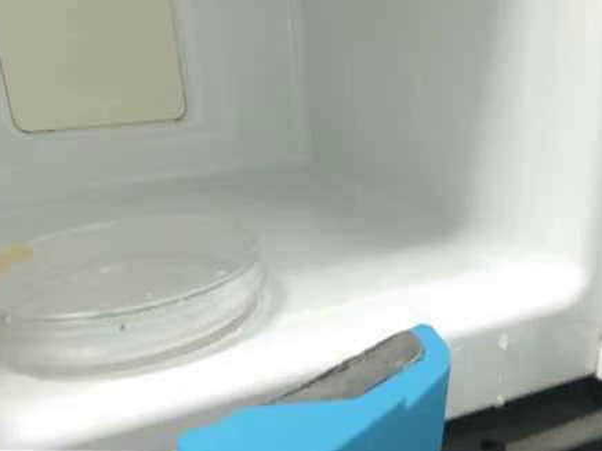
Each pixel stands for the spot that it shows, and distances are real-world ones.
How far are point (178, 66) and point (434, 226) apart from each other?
200 mm

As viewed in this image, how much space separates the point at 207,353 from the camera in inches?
7.60

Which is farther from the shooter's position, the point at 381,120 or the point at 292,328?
the point at 381,120

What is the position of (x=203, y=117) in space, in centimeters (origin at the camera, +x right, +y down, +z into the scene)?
(-6.2, -6.9, 41.1)

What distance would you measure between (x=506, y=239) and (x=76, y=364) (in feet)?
0.549

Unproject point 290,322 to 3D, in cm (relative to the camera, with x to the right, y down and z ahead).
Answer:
(-0.4, 3.3, 21.1)

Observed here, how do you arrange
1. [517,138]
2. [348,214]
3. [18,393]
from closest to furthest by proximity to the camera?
[18,393] < [517,138] < [348,214]

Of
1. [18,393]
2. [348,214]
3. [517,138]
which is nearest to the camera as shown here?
[18,393]

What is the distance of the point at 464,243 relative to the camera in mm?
268

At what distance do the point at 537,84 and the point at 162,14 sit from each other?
0.804 ft

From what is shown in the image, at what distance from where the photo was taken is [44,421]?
16.8cm

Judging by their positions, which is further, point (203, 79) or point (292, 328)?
point (203, 79)

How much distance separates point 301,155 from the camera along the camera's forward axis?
0.435 m

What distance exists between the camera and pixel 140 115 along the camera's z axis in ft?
1.317

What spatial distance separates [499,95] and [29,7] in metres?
0.274

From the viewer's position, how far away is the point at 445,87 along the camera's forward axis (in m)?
0.282

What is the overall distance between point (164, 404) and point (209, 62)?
27.7 centimetres

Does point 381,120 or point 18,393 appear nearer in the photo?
point 18,393

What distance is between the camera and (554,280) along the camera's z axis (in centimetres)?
22.1

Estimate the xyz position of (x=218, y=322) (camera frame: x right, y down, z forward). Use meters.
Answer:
(-0.026, 0.031, 0.199)

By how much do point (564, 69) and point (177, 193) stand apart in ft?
0.794

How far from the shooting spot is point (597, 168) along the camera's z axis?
205 mm

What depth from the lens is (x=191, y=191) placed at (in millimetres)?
387
